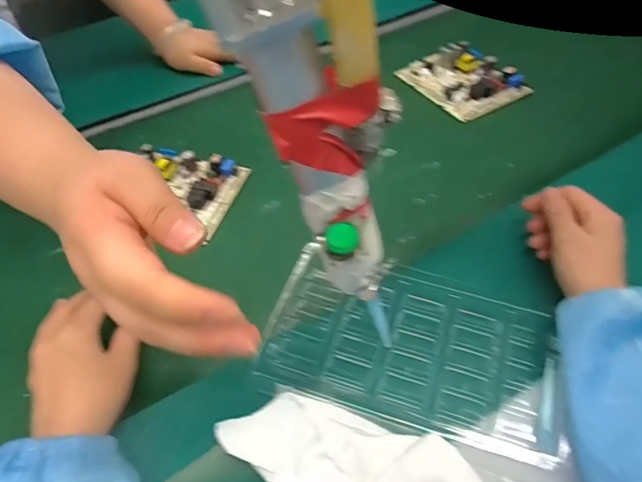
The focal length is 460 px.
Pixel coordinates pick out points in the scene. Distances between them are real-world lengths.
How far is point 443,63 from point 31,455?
2.127 feet

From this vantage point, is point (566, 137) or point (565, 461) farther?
point (566, 137)

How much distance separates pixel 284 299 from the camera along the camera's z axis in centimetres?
36.7

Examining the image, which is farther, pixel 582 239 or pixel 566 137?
pixel 566 137

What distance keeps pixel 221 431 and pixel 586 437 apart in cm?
23.7

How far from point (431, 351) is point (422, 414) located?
49mm

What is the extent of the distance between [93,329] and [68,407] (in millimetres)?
58

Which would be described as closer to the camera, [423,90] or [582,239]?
[582,239]

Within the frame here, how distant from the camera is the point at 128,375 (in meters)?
0.34

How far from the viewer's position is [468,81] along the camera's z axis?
63.3 centimetres

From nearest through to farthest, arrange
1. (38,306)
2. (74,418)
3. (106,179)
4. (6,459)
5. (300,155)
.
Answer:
(300,155) < (106,179) < (6,459) < (74,418) < (38,306)

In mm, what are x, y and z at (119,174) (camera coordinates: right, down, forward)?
(-96, -32, 218)

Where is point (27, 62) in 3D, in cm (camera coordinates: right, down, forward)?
(-19.8, -12.0, 30.7)

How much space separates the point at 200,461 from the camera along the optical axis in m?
0.31

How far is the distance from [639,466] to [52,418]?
0.36 meters

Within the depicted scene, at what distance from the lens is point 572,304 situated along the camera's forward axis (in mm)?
320

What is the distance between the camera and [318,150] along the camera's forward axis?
0.19 m

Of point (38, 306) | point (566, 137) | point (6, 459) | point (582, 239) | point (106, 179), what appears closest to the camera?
point (106, 179)

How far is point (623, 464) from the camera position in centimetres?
26.3

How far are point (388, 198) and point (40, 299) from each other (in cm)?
35.7

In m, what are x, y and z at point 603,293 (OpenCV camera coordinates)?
(0.192, 0.036, 0.309)

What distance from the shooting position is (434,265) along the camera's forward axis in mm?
418

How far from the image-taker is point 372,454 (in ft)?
1.00
